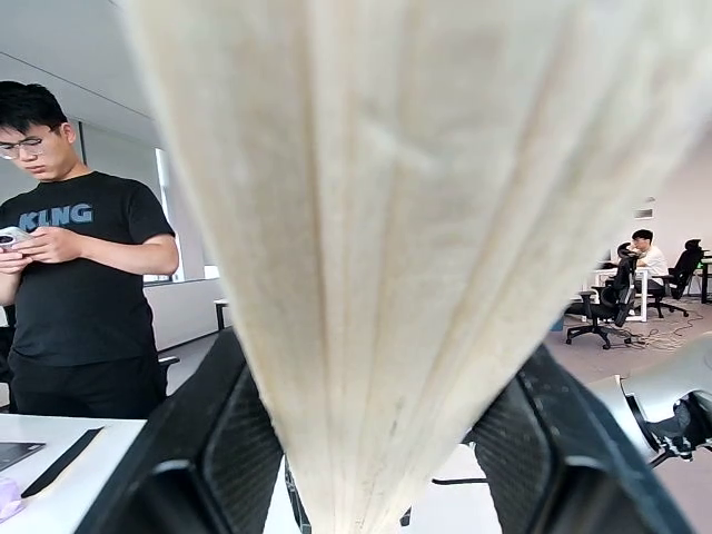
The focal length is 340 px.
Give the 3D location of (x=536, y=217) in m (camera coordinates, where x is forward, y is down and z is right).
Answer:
(0.042, -0.009, 0.021)

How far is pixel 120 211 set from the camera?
1051mm

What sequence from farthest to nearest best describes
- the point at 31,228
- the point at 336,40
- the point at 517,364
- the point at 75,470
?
1. the point at 31,228
2. the point at 75,470
3. the point at 517,364
4. the point at 336,40

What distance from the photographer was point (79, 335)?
3.252 ft

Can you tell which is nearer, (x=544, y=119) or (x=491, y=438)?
(x=544, y=119)

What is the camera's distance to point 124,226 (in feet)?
3.457

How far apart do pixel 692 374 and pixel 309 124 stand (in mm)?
369

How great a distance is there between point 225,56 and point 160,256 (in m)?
1.194

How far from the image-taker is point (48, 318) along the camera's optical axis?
0.972 metres

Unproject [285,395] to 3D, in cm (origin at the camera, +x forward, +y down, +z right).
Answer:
(6.1, 1.9, -1.5)

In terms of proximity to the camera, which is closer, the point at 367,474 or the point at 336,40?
the point at 336,40

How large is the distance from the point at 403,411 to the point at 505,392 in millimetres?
19

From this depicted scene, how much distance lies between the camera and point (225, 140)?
0.036 meters

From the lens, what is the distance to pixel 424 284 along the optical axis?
46 millimetres

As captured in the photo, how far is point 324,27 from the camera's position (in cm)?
3.0

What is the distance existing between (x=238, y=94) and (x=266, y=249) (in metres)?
0.017

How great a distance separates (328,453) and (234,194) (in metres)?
0.057

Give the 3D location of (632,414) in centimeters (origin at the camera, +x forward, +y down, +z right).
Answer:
(29.0, 10.7, 22.6)

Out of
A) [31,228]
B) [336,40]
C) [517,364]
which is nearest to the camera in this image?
[336,40]

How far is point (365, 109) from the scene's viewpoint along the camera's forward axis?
3.4 centimetres

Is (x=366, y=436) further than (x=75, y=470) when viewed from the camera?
No

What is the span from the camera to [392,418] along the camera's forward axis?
6.3 cm

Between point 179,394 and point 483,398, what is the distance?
0.183 ft
